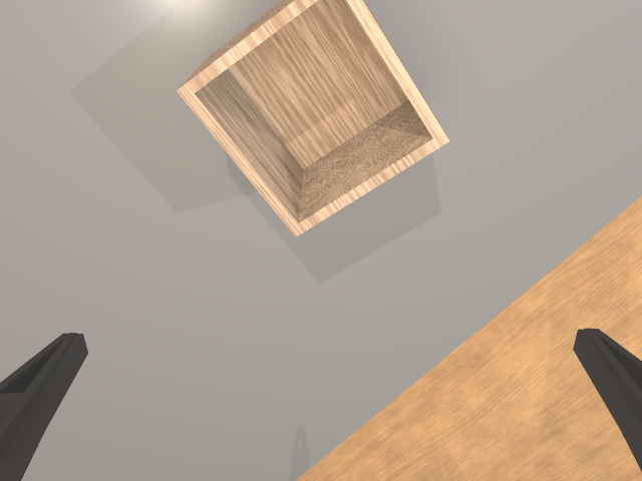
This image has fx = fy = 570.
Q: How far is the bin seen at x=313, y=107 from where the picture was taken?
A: 0.351 meters
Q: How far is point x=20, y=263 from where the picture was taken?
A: 0.408 meters
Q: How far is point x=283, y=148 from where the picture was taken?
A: 0.354 meters
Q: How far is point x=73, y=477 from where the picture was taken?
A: 0.515 meters
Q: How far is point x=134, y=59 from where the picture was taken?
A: 0.341 meters
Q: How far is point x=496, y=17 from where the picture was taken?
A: 0.328 meters
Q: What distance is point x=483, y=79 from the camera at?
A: 0.345 meters
